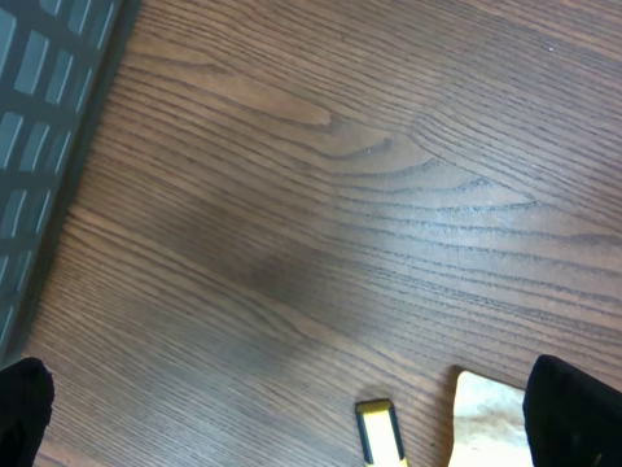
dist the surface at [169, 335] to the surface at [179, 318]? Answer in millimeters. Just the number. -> 14
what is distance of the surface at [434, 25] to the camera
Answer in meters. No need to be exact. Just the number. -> 0.27
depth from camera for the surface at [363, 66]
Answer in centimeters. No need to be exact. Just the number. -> 27
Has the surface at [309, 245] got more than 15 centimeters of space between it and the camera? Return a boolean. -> true
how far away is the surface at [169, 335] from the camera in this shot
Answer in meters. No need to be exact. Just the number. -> 0.28
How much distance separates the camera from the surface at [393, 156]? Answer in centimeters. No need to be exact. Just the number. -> 27
